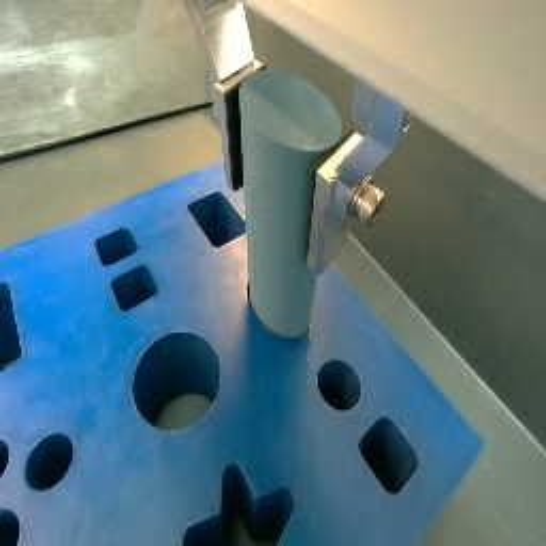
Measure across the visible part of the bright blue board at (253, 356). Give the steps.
True size ≈ 20.2 cm
Endpoints: (22, 356), (406, 356)
Size in pixels = 406 - 22 = 384 px
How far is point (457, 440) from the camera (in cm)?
15.9
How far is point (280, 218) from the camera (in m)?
0.131
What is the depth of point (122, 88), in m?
0.389
